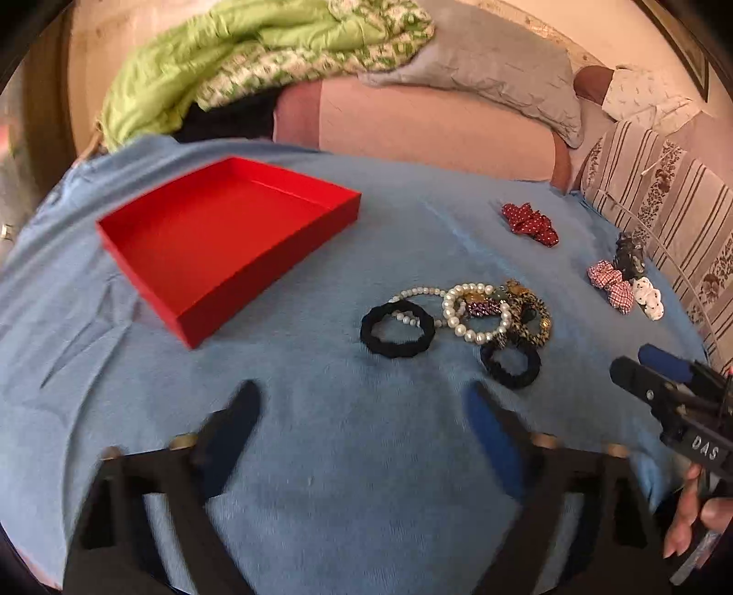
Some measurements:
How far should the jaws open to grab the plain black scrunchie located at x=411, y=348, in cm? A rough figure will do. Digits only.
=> 6
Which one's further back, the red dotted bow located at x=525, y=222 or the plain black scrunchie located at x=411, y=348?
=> red dotted bow
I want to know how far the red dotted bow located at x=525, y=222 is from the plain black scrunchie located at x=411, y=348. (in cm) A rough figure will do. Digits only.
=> 30
